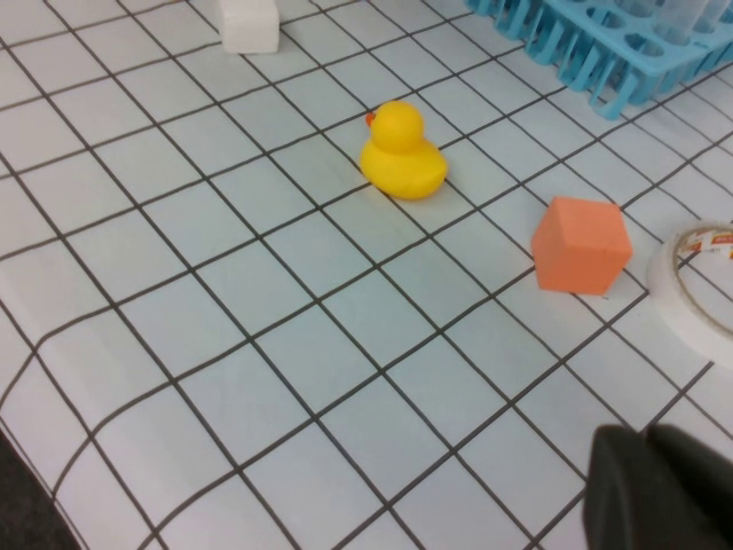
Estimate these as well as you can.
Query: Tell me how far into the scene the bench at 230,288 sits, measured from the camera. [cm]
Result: ~34.1 centimeters
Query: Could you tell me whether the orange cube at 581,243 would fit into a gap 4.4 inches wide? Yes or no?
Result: yes
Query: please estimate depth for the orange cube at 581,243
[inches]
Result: ~13.9 inches
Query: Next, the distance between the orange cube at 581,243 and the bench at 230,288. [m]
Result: ~0.178 meters
